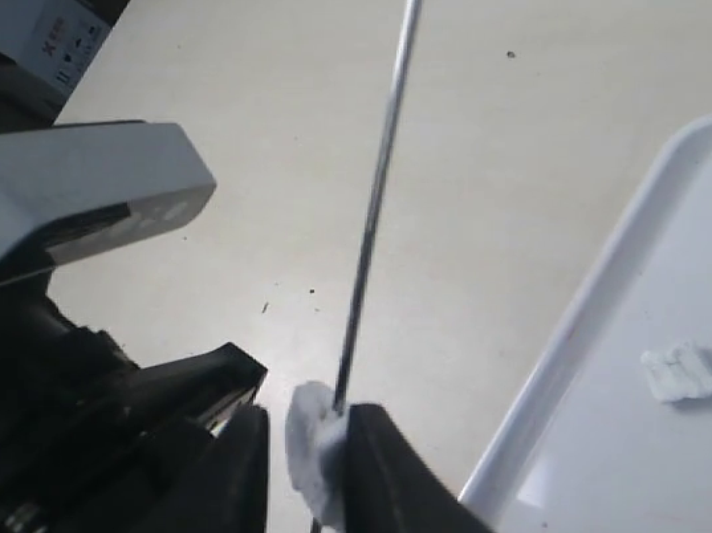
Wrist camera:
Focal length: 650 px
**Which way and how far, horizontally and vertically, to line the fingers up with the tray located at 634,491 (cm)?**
right by 14.1; down by 11.4

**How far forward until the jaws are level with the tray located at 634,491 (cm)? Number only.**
13.1

